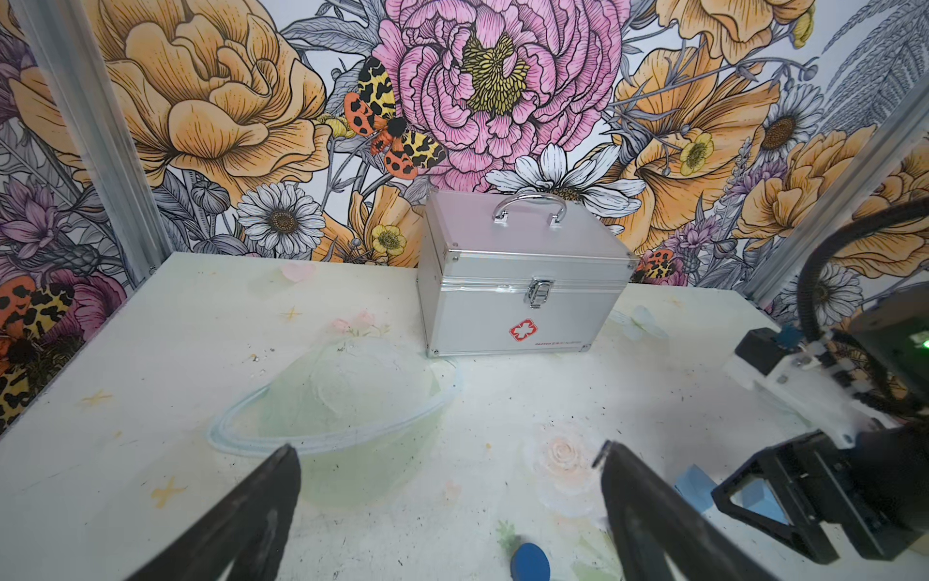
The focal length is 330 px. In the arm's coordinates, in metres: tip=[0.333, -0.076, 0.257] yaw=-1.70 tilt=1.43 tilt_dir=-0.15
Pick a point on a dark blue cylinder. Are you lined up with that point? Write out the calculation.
Dark blue cylinder: at (530, 561)
Spot straight below the gripper: below the picture
Error right in the picture ~ 0.106 m
Error up in the picture ~ 0.050 m
Picture right, in the arm's axes = (cos(yaw), sin(yaw)) = (cos(-1.70), sin(-1.70)) = (-0.129, -0.992)
Picture up, in the arm's axes = (-sin(yaw), cos(yaw)) = (0.992, -0.129)
Move = error right * picture right + error up * picture up = 0.106 * (-0.129, -0.992) + 0.050 * (0.992, -0.129) = (0.036, -0.112) m
Goal = tip + move = (0.333, -0.076) + (0.036, -0.112) = (0.369, -0.188) m
Length of the move = sqrt(0.036**2 + (-0.112)**2) = 0.118 m
Lined up (within 0.02 m)? 0.118 >= 0.02, so no
